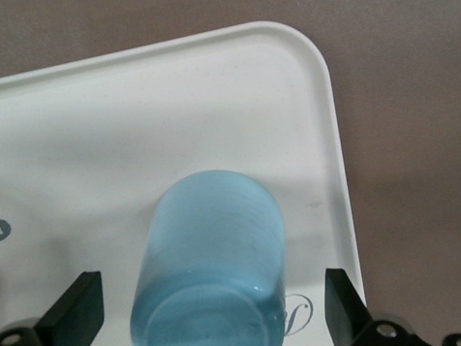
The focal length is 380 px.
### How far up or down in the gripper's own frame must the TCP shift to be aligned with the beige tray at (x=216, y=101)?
77mm up

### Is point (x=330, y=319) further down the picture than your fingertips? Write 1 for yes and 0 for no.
1

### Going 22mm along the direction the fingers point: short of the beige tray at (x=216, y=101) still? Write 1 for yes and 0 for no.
1

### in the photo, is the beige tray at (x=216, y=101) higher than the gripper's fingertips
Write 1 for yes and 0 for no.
1

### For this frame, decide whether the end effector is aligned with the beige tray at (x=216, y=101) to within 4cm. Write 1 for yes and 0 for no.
0

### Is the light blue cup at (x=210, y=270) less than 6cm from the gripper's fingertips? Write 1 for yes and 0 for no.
1

